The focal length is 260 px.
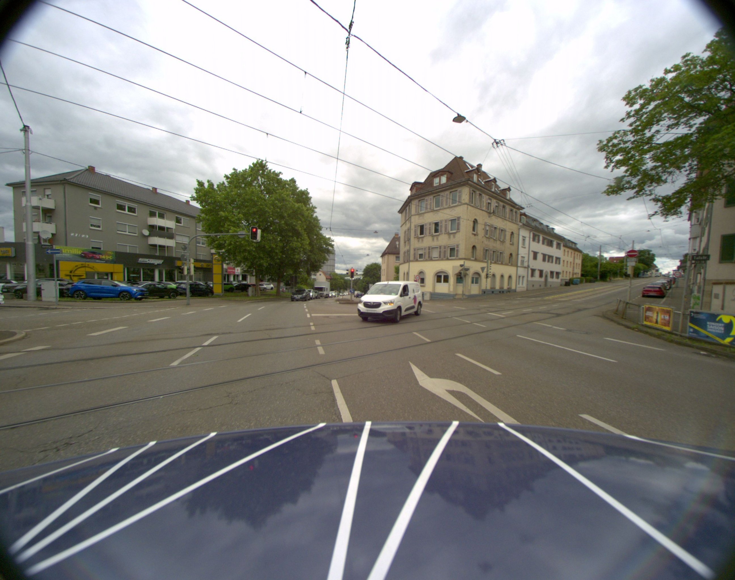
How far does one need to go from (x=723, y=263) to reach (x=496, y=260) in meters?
20.5

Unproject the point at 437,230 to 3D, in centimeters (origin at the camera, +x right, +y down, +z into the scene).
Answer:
(864, -784, 3245)

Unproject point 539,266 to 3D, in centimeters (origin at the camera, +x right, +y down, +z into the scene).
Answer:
(2873, -437, 4343)

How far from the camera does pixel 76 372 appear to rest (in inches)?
196

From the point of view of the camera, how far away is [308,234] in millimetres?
40048

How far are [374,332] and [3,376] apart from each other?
8.36m

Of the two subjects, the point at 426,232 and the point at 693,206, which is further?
the point at 426,232

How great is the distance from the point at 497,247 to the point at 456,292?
9.56 meters

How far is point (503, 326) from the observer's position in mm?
11456

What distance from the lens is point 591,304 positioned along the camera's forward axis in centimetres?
2303

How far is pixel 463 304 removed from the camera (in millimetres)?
23212

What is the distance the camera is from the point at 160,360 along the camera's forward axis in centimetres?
581

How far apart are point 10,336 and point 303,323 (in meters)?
8.27

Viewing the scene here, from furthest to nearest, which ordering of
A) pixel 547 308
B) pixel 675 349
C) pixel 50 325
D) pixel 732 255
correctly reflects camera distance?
pixel 547 308, pixel 732 255, pixel 50 325, pixel 675 349

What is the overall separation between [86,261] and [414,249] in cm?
3727

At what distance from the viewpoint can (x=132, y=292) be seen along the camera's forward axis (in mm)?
19599

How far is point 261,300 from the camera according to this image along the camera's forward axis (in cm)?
3071

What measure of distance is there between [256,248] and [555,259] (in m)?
51.6

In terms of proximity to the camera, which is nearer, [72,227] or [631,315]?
[631,315]

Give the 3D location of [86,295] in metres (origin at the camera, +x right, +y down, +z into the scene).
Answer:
(-20.73, 0.21, 18.92)

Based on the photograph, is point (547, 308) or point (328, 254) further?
point (328, 254)

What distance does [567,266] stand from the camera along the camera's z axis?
64.1m

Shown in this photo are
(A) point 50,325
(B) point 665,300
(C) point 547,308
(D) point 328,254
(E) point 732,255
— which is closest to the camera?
(A) point 50,325
